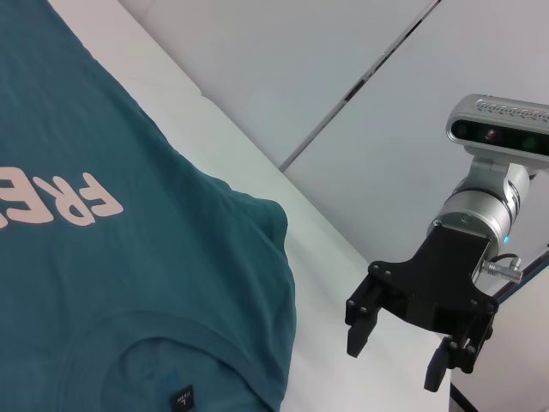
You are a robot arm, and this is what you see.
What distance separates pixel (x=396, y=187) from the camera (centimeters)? 81.9
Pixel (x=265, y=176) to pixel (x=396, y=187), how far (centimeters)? 20.7
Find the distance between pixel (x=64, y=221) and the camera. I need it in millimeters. 375
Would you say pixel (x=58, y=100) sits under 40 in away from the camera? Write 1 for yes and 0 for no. 1
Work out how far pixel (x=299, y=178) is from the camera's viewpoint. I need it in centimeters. 87.0
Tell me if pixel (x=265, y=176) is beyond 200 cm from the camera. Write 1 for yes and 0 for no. 0
